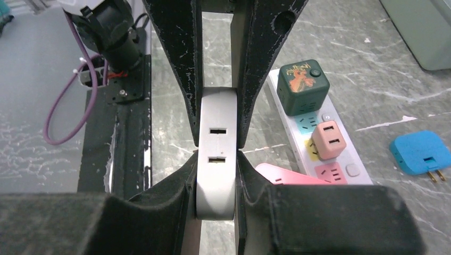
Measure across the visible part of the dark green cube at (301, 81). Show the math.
Actual size ≈ 7.2 cm
Edge pixels: (297, 63), (308, 111)
Apparent size = √((308 − 297)² + (111 − 63)²) = 49 px
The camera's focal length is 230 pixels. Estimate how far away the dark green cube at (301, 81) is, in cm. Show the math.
Distance = focal length × actual size / apparent size = 230 × 7.2 / 49 = 33.8 cm
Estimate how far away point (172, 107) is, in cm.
42.2
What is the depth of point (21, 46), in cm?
54.1
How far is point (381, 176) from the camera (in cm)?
33.0
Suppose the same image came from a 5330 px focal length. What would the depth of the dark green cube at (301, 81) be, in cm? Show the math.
Distance = focal length × actual size / apparent size = 5330 × 7.2 / 49 = 783.2 cm
